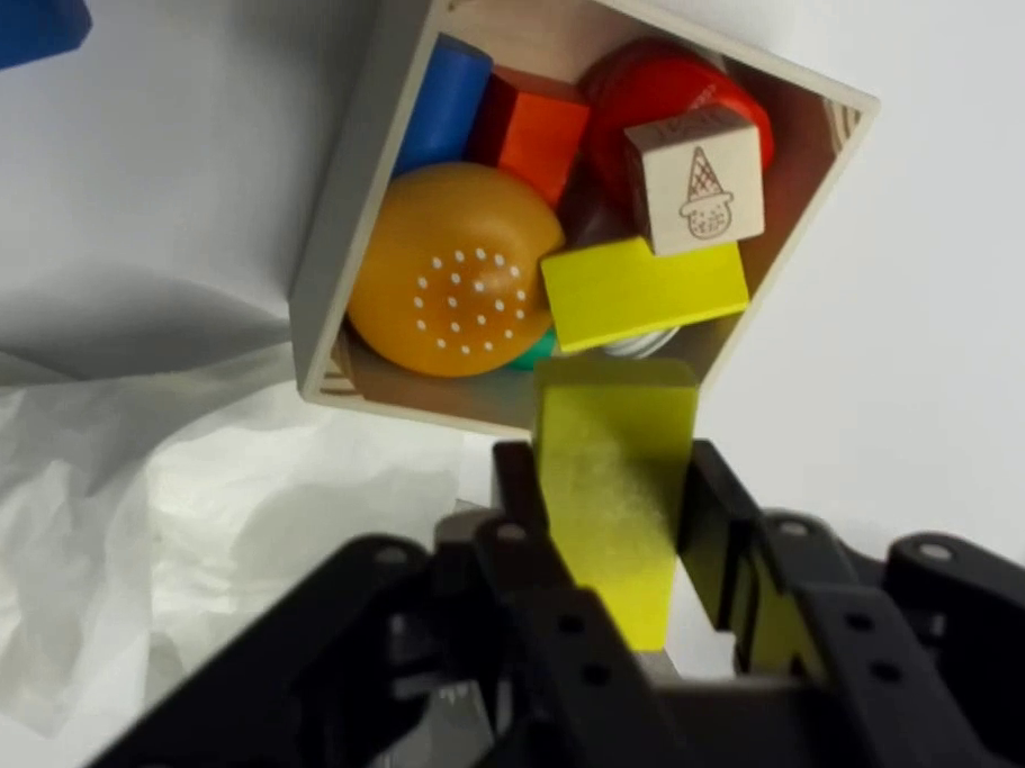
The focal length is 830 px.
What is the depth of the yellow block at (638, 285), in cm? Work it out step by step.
Real span ≈ 5.9 cm
Edge pixels: (551, 306), (741, 262)
Apparent span = √((741 − 551)² + (306 − 262)²) = 195 px
Distance = focal length × real span / apparent span = 830 × 5.9 / 195 = 25.1 cm
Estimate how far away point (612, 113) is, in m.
0.248
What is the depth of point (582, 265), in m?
0.248
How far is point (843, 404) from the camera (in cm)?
39.2
